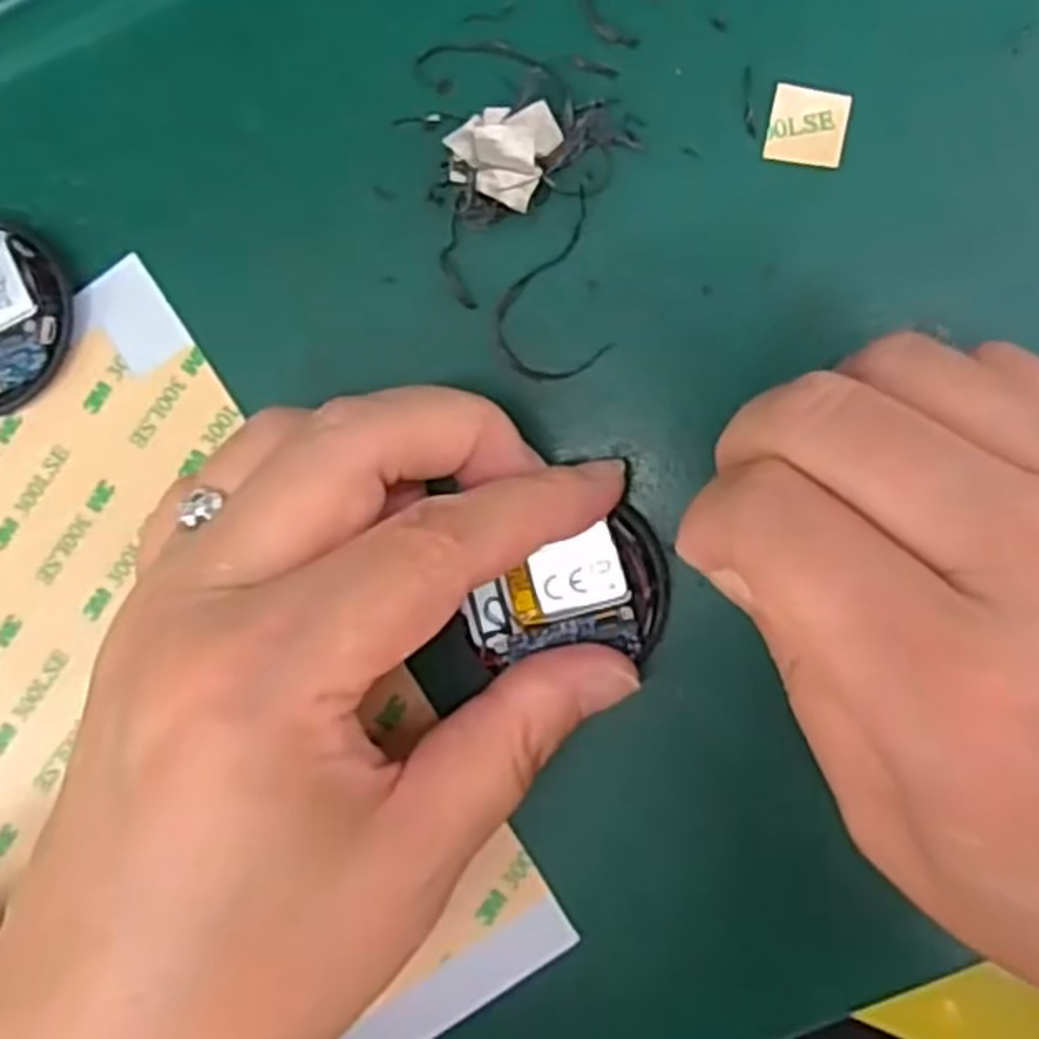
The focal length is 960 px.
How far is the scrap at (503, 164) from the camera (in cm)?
19.2
